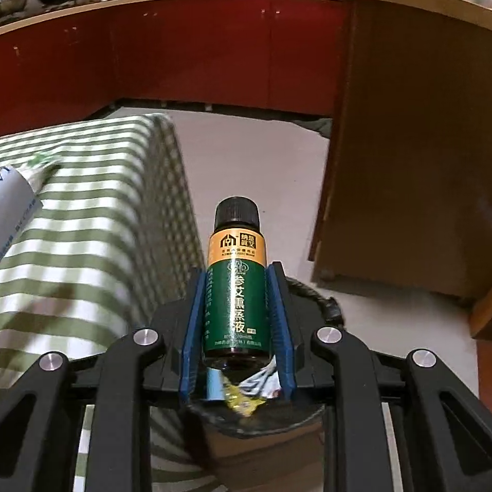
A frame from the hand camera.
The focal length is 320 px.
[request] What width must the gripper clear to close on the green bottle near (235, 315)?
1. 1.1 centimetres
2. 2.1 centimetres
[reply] 2
